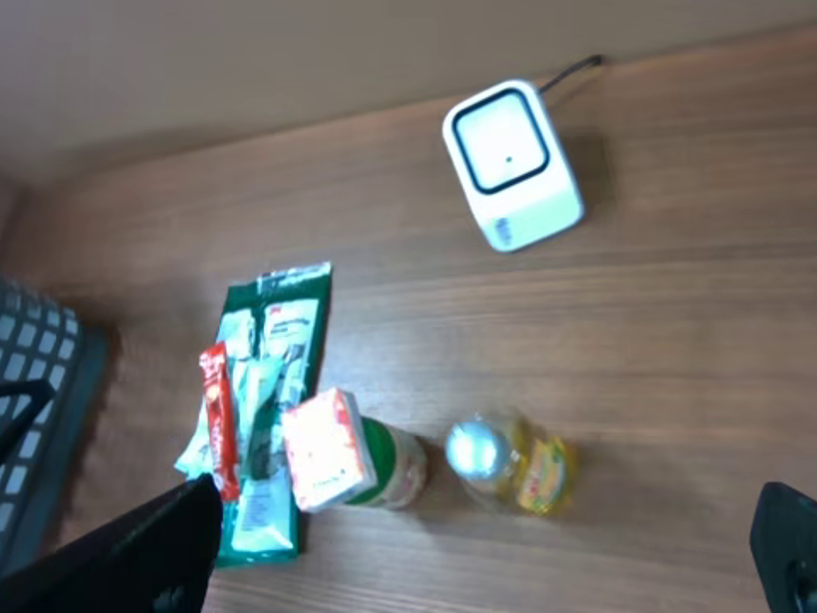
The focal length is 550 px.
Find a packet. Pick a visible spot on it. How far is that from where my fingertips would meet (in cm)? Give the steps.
Where the fingertips would meet: pixel (485, 507), depth ≈ 9.5 cm
Packet: pixel (271, 332), depth ≈ 56.1 cm
Forward = object depth − fingertip depth = 56.1 − 9.5 = 46.6 cm
Right of the fingertips ≈ -21.8 cm
Down from the fingertips ≈ -0.6 cm
Total distance = √(forward² + right² + down²) = √(46.6² + (-21.8)² + (-0.6)²) = 51.5 cm
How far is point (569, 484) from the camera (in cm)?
41.2
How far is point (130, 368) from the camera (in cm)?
63.3
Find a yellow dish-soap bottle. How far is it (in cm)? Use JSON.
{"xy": [513, 462], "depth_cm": 30.8}
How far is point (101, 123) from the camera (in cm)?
72.7
